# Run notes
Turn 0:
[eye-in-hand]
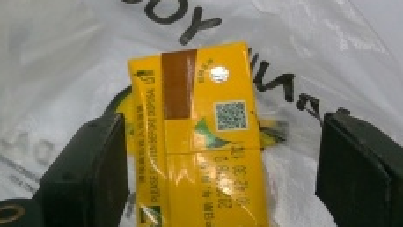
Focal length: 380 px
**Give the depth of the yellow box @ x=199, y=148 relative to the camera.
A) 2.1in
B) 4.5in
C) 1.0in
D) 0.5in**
B)

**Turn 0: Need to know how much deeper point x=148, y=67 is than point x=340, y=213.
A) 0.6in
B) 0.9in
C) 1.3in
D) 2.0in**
C)

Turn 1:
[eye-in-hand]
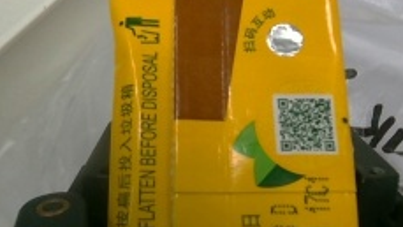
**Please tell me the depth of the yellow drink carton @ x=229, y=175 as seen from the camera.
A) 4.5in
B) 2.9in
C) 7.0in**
B)

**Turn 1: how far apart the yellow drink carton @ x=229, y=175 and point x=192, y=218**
0.4in

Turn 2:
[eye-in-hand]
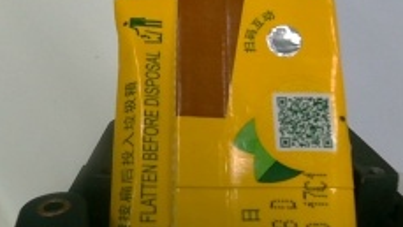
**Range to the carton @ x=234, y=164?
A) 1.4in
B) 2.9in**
B)

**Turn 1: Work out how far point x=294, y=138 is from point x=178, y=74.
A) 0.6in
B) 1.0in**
B)

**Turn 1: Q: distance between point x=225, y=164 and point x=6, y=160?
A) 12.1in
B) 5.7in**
B)

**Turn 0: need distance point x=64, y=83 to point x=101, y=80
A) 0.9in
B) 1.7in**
A)

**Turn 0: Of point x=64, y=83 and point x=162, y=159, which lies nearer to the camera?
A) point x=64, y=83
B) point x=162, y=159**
B)

